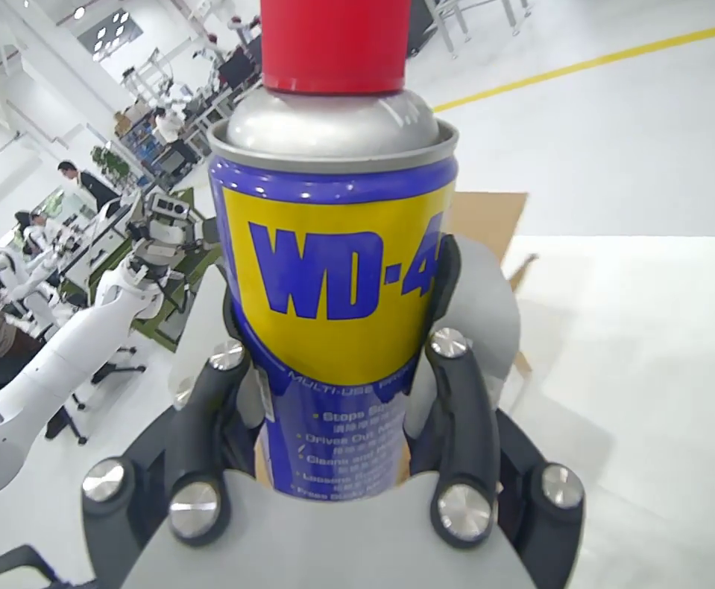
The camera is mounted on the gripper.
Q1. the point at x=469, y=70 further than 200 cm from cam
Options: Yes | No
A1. Yes

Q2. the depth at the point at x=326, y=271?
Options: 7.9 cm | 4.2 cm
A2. 7.9 cm

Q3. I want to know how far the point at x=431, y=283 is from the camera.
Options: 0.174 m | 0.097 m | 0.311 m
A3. 0.097 m

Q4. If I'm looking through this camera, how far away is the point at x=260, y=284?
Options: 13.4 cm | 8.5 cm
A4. 8.5 cm

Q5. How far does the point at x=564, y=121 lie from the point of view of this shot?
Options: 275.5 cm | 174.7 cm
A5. 174.7 cm

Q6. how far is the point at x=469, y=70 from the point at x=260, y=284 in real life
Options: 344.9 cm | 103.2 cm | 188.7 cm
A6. 344.9 cm

